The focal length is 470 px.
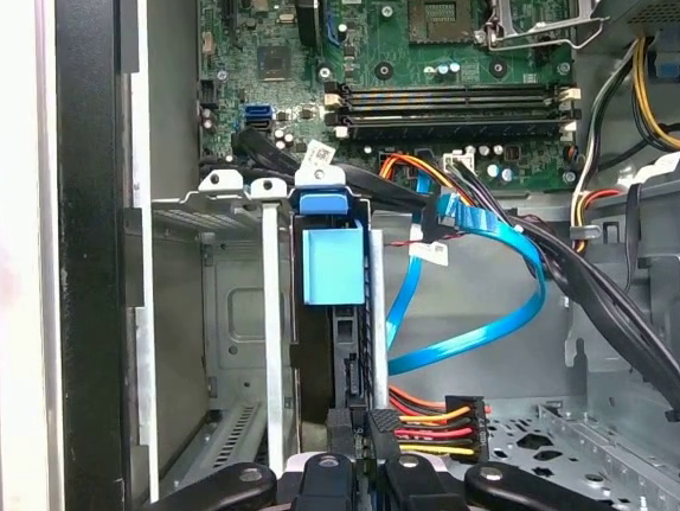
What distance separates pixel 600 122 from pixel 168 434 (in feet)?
1.030

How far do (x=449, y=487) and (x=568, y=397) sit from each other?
25.4 centimetres

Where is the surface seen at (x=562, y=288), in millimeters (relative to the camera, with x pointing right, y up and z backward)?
(113, -17, -241)

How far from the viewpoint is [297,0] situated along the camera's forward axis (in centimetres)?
23.9

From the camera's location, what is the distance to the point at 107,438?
5.61 inches

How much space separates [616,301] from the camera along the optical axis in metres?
0.224

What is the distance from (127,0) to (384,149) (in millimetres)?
173

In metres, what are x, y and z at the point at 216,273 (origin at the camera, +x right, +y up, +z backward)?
(-0.083, -0.012, -0.313)

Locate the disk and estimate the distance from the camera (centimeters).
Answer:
(333, 264), 16.2 centimeters

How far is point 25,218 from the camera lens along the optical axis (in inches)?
12.39

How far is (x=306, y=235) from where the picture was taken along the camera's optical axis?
0.161 metres

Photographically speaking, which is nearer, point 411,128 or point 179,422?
point 179,422

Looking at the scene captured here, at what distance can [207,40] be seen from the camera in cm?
29.8

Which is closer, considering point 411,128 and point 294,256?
point 294,256

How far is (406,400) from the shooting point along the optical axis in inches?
8.50

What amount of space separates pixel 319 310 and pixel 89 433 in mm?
82

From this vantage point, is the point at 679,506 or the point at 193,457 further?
the point at 193,457

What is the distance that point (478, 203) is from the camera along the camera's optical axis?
25.8 centimetres
